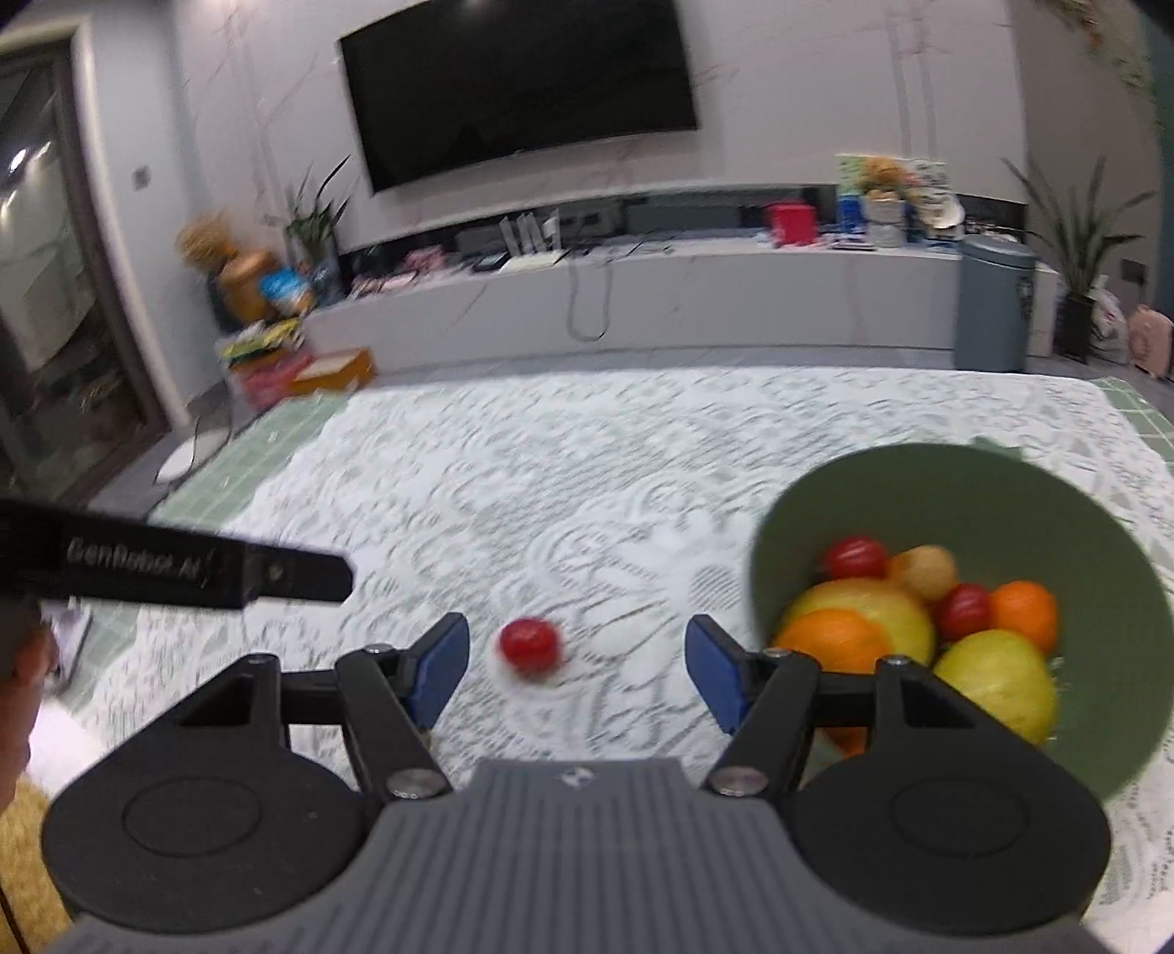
**Judging by the image, how wide do you think the red cherry tomato at [527, 643] is (millimeters)? Leave out the unit.**
31

**The grey bin or the red cherry tomato at [527, 643], which one's closer?**
red cherry tomato

**which one is more distant the green bowl or the orange at [1021, 607]**
green bowl

